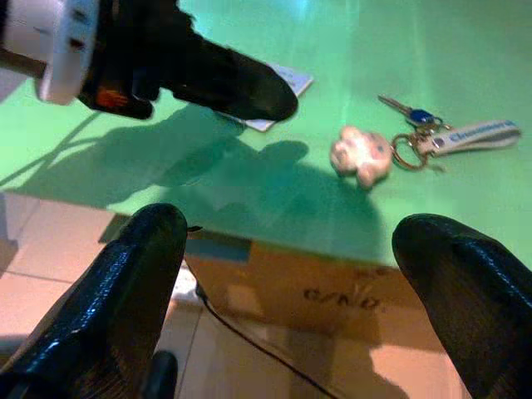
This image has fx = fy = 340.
Operator: How long is the white card tag at (488, 135) please? (Unit: millimeters) Number only.
Robot: 73
Operator: Is the breadth of the white card tag at (488, 135) smaller than 30 mm?
Robot: yes
Operator: Need depth of the white card tag at (488, 135) from the camera. (Unit: millimeters) Number only.
Robot: 223
